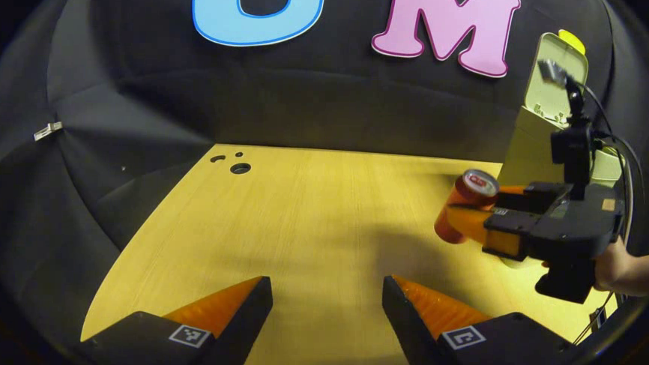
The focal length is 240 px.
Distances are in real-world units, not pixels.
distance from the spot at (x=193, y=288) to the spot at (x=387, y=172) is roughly 0.537 m
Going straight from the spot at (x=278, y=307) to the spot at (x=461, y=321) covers 0.276 m.
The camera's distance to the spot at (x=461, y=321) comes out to 0.082 m.
